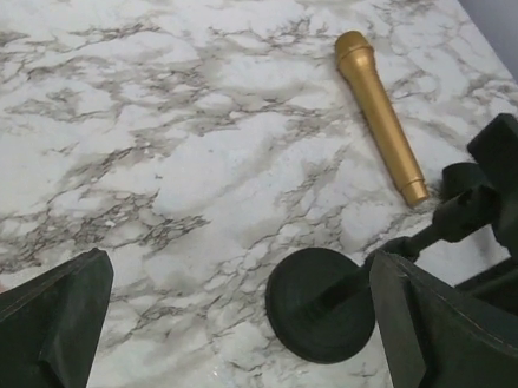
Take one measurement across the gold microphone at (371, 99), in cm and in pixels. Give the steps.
Real span ≈ 23.2 cm
Edge pixels: (345, 33), (413, 206)
Apparent span = √((413 - 345)² + (206 - 33)²) = 186 px
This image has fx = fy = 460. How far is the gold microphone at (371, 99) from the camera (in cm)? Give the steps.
Depth = focal length × real span / apparent span = 460 × 23.2 / 186 = 57.4 cm
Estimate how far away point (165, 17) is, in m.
0.556
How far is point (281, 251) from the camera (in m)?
0.457
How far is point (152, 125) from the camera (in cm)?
47.9
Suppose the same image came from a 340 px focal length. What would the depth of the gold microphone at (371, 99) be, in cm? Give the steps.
Depth = focal length × real span / apparent span = 340 × 23.2 / 186 = 42.4 cm
